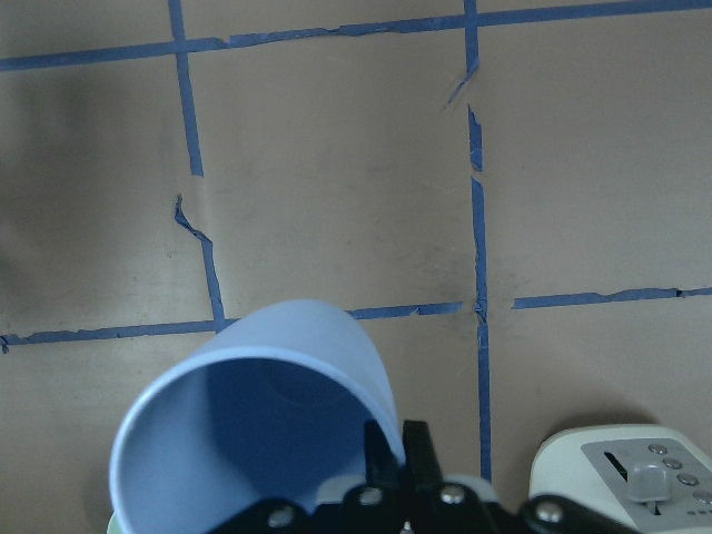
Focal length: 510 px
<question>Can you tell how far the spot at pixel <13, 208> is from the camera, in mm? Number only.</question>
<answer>446</answer>
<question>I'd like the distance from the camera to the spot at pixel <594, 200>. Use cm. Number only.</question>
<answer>43.7</answer>
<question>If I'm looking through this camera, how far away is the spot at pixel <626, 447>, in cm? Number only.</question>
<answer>43.0</answer>
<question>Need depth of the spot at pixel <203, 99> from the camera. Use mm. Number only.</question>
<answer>425</answer>
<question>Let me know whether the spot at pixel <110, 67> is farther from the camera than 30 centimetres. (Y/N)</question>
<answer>Y</answer>
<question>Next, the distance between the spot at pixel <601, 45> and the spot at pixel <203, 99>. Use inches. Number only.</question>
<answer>12.8</answer>
